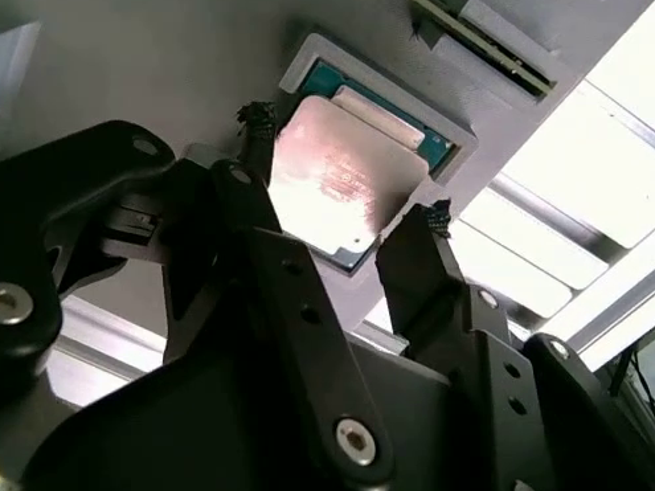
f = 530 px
Input: Give me the depth of the point at <279, 117>. A rough figure will do.
Output: Approximately 0.16 meters
Input: Give me the depth of the point at <519, 98>. A rough figure will do.
Output: Approximately 0.13 meters
Input: Give me the depth of the point at <35, 181>. A rough figure will do.
Output: Approximately 0.08 meters
